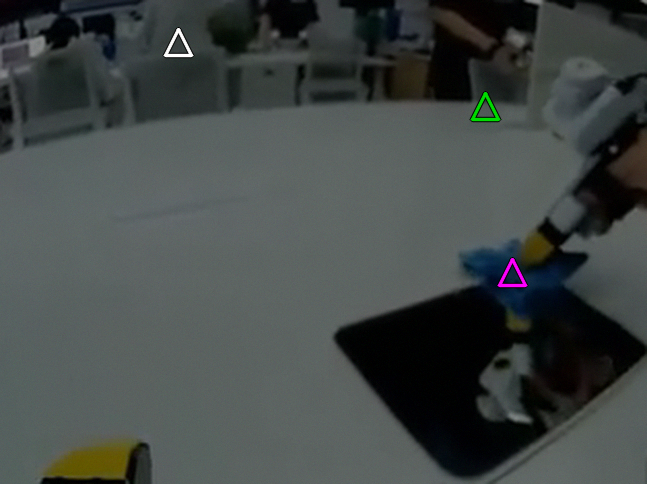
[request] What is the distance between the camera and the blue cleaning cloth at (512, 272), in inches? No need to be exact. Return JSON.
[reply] {"value_in": 15}
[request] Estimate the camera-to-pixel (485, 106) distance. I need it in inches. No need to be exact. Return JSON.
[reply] {"value_in": 56}
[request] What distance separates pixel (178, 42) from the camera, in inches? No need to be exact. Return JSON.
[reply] {"value_in": 85}
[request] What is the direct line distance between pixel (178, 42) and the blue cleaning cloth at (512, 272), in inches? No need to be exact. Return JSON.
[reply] {"value_in": 92}
